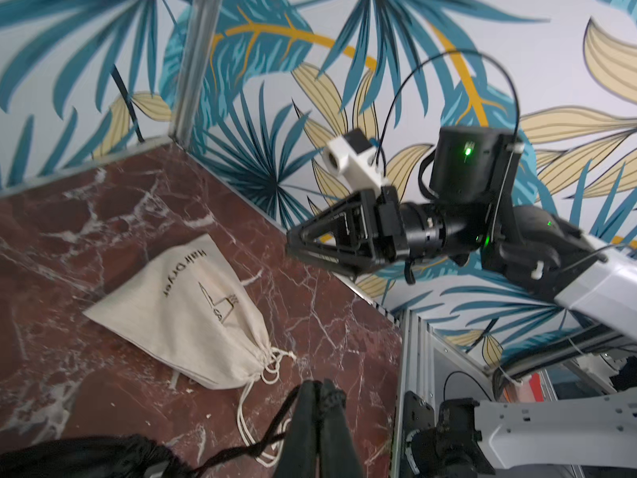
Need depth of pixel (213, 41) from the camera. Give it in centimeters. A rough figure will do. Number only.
55
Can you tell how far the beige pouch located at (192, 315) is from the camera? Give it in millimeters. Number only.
353
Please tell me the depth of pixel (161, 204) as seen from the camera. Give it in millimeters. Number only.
512
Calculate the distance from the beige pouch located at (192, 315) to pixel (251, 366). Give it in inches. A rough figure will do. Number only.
4
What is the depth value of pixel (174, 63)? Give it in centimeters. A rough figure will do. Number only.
55
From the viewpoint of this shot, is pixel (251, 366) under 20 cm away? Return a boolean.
false
